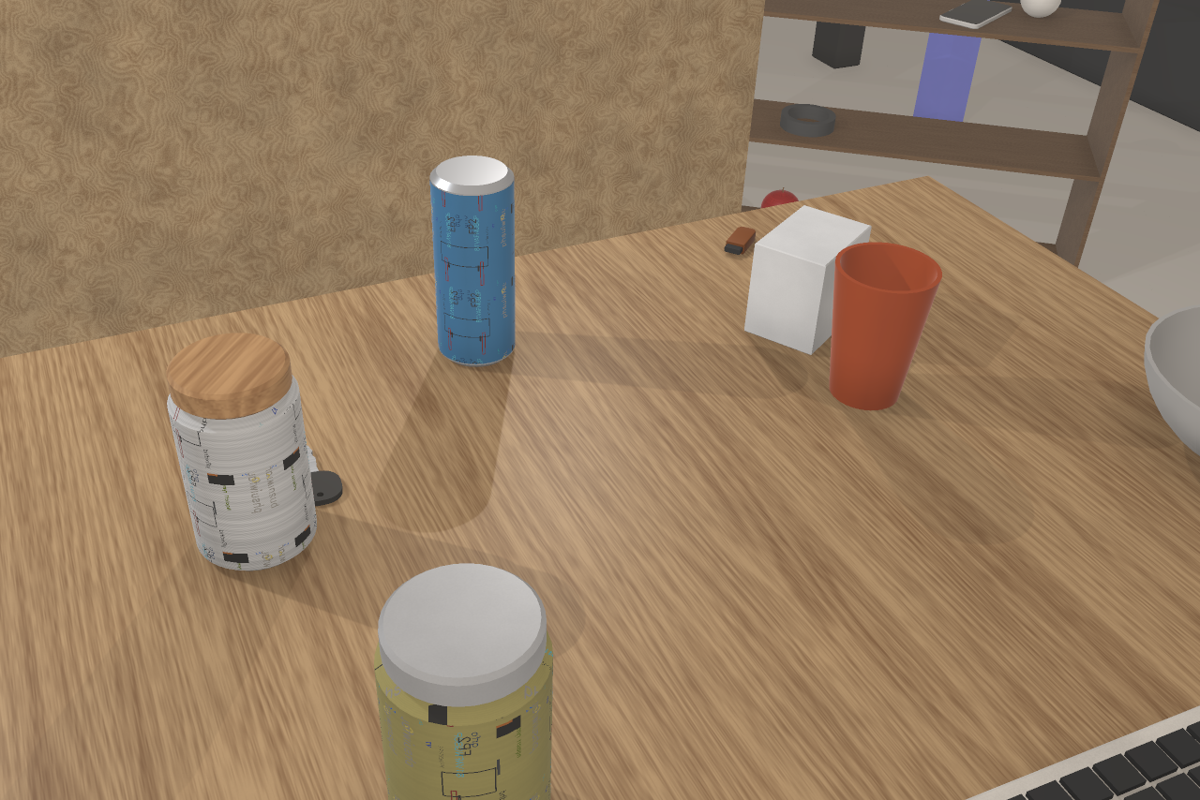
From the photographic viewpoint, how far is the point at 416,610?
17.48 inches

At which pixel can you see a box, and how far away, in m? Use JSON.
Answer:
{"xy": [799, 277], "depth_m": 0.809}

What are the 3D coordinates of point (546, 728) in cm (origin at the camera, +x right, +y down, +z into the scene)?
(-2.1, 12.7, 46.1)

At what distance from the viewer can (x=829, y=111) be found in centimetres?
217.6

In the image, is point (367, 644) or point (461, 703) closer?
point (461, 703)

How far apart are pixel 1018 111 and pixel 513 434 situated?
252.9 centimetres

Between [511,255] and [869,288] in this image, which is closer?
[869,288]

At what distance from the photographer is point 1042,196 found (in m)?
2.517

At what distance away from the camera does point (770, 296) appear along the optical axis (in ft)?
2.724

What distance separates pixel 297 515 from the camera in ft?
2.071

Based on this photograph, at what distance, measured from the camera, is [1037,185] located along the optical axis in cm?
256.3

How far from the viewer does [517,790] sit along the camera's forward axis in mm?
459

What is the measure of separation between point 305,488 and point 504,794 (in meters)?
0.237

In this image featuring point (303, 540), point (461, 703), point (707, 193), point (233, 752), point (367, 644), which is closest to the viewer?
point (461, 703)

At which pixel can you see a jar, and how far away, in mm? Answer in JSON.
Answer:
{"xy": [242, 450], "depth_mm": 587}

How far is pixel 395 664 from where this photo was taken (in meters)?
0.425

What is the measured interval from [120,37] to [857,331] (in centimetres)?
68.4

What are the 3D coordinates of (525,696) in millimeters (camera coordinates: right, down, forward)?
(-27, 109, 436)

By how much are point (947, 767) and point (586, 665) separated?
6.97 inches
